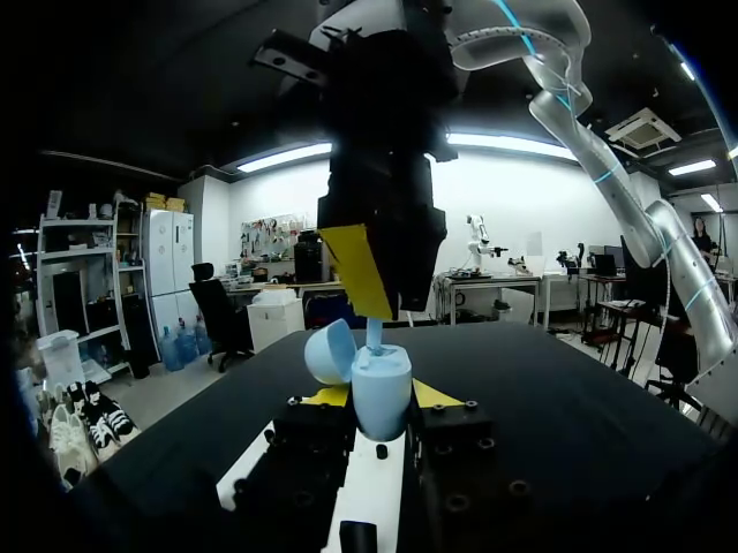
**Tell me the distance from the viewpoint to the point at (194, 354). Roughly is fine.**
Approx. 215 cm

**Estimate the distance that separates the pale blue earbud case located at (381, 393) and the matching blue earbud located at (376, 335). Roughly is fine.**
Approx. 3 cm

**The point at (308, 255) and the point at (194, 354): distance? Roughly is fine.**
Approx. 188 cm

